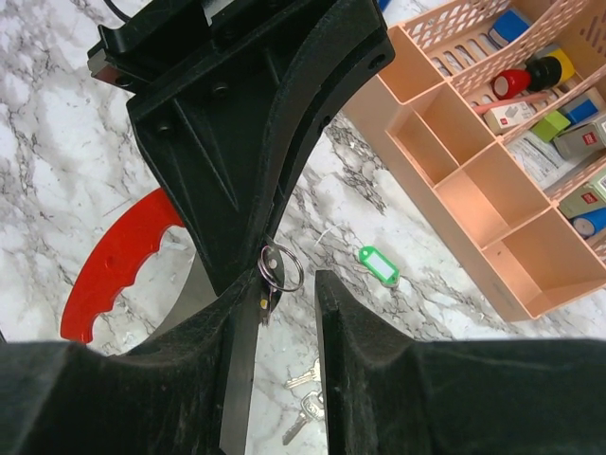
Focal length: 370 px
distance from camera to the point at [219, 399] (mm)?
71 mm
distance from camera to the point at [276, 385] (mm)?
349 mm
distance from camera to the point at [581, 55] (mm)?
491 mm
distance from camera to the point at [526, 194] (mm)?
364 mm
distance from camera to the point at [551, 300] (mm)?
376 mm
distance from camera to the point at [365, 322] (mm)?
90 mm
